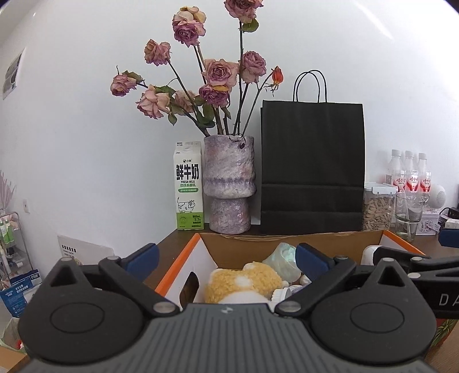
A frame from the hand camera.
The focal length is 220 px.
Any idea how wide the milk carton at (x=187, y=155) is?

About 0.070 m.

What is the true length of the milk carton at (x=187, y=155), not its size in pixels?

It measures roughly 0.232 m.

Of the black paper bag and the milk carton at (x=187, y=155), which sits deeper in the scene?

The milk carton is more distant.

